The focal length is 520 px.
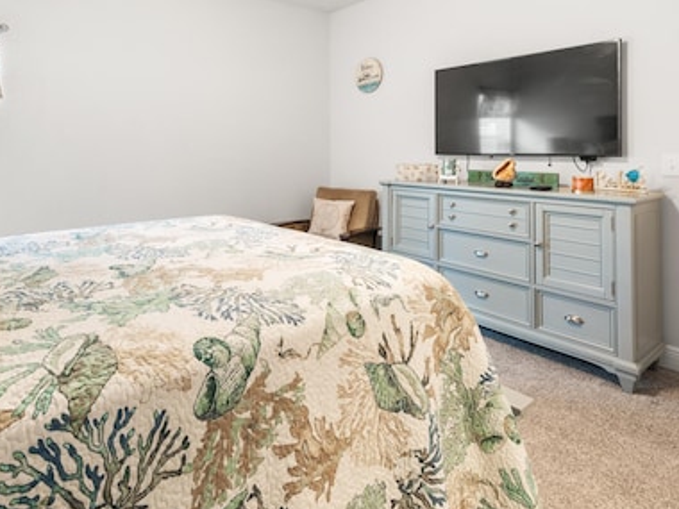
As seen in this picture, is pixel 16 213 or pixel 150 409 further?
pixel 16 213

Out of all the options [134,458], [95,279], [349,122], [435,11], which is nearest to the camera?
[134,458]

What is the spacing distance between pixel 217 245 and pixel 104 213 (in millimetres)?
2304

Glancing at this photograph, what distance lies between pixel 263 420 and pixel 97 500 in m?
0.33

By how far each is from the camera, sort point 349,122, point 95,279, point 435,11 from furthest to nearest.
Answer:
point 349,122
point 435,11
point 95,279

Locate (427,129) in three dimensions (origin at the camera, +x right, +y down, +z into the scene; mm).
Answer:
(692, -1014, 4377)

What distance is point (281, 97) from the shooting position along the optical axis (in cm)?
479

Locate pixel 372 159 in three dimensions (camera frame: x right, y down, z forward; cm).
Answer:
(27, -86, 484)

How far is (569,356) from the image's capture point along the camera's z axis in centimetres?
329

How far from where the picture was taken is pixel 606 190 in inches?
127

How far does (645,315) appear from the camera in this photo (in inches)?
119

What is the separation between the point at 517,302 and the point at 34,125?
132 inches

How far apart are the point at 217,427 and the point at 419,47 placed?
4.09m

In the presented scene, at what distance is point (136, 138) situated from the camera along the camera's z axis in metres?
3.86

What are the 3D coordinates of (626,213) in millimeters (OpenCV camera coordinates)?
(1421, -203, 2820)

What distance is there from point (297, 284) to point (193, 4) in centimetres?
364

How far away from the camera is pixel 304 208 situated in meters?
5.07

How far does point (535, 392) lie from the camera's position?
2.84m

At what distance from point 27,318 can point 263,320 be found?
1.67 feet

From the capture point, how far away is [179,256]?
1.67 meters

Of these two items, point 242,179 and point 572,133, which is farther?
point 242,179

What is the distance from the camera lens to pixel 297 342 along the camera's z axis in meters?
1.08

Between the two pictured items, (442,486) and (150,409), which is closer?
(150,409)
